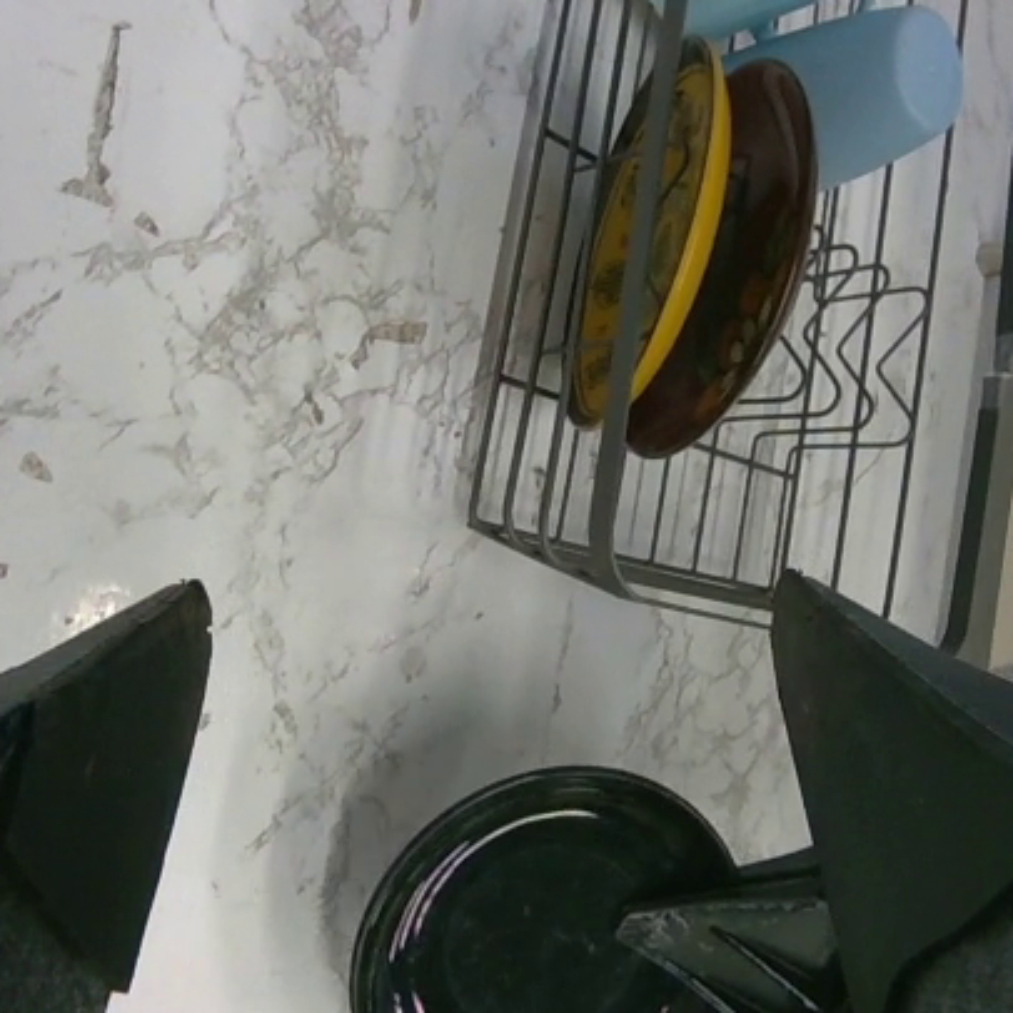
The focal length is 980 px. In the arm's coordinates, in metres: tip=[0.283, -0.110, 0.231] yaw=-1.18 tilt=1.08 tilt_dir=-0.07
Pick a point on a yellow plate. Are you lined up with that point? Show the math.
Yellow plate: pixel (697, 128)
Going straight down, the gripper lands at: (72, 558)
Gap right in the picture ≈ 0.150 m
Gap up in the picture ≈ 0.136 m
Picture right, in the arm's axes = (cos(yaw), sin(yaw)) = (cos(-1.18), sin(-1.18)) = (0.381, -0.925)
Picture up, in the arm's axes = (-sin(yaw), cos(yaw)) = (0.925, 0.381)
Move = gap right * picture right + gap up * picture up = 0.150 * (0.381, -0.925) + 0.136 * (0.925, 0.381) = (0.183, -0.087) m
Target = tip + move = (0.283, -0.110) + (0.183, -0.087) = (0.466, -0.197) m
Length of the move = sqrt(0.183^2 + (-0.087)^2) = 0.203 m
Lined up (within 0.02 m)? 0.203 >= 0.02, so no
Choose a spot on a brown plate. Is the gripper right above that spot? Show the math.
Brown plate: pixel (742, 305)
Going straight down, the gripper lands at: (72, 558)
Gap right in the picture ≈ 0.191 m
Gap up in the picture ≈ 0.087 m
Picture right, in the arm's axes = (cos(yaw), sin(yaw)) = (cos(-1.18), sin(-1.18)) = (0.381, -0.925)
Picture up, in the arm's axes = (-sin(yaw), cos(yaw)) = (0.925, 0.381)
Move = gap right * picture right + gap up * picture up = 0.191 * (0.381, -0.925) + 0.087 * (0.925, 0.381) = (0.153, -0.144) m
Target = tip + move = (0.283, -0.110) + (0.153, -0.144) = (0.436, -0.254) m
Length of the move = sqrt(0.153^2 + (-0.144)^2) = 0.210 m
Lined up (within 0.02 m)? 0.210 >= 0.02, so no
